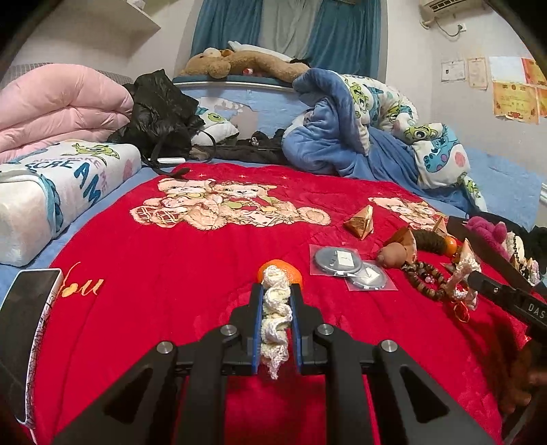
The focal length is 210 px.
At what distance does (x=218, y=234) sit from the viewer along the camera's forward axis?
253 mm

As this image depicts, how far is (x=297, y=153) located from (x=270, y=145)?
27.7 centimetres

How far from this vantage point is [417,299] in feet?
0.596

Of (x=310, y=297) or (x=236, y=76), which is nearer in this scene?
(x=310, y=297)

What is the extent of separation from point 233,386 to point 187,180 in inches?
18.80

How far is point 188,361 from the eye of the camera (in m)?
0.062

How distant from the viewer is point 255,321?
8.5 centimetres

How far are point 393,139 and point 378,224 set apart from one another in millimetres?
799

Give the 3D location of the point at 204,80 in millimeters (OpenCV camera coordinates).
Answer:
(-440, -972, 1009)

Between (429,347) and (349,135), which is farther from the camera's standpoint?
(349,135)

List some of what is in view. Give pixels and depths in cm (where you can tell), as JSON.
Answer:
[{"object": "cream crochet scrunchie", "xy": [275, 315], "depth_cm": 9.5}, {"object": "bead bracelet", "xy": [424, 277]}, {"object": "printed pillow", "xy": [51, 185]}, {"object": "brown figurine", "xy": [393, 255], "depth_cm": 23.9}, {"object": "tangerine", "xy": [293, 274]}, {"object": "pink quilt", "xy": [58, 102]}]

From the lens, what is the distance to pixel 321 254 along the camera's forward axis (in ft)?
0.769

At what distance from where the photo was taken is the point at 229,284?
179mm

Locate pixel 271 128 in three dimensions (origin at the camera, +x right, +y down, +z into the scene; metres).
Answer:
(-0.017, -0.669, 1.218)

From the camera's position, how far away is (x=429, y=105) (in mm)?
1077

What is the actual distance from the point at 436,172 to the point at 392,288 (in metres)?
0.973

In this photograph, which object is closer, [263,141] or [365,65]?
[263,141]

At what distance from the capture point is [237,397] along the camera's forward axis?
9.0 cm
